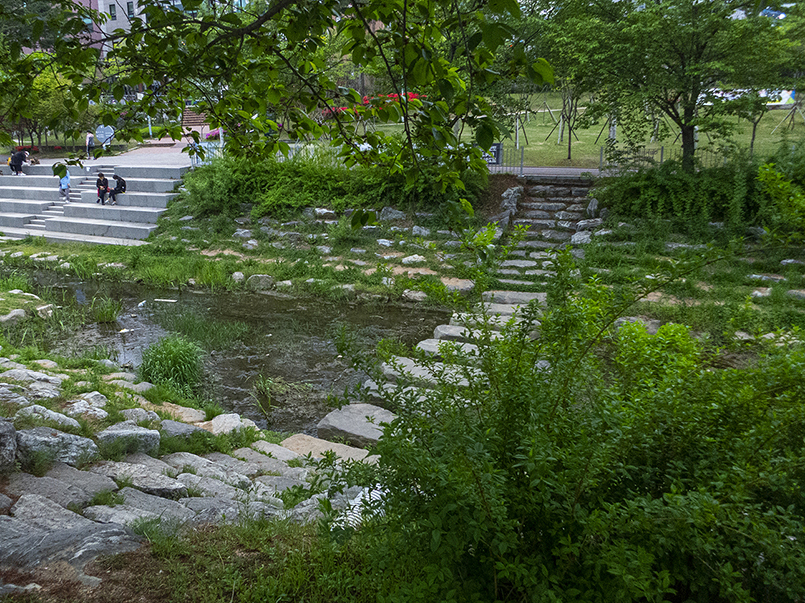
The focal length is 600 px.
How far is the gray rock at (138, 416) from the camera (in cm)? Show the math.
Endpoints: (120, 412), (160, 419)
Physical size ≈ 39.2 cm
Apparent size = √((160 − 120)² + (419 − 412)²) = 41 px
Distance = focal length × physical size ÷ apparent size = 600 × 39.2 ÷ 41 = 573.7 cm
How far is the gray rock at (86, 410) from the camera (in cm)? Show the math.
Endpoints: (64, 408), (108, 414)
Physical size ≈ 41.1 cm
Apparent size = √((108 − 64)² + (414 − 408)²) = 44 px
Distance = focal length × physical size ÷ apparent size = 600 × 41.1 ÷ 44 = 560.5 cm
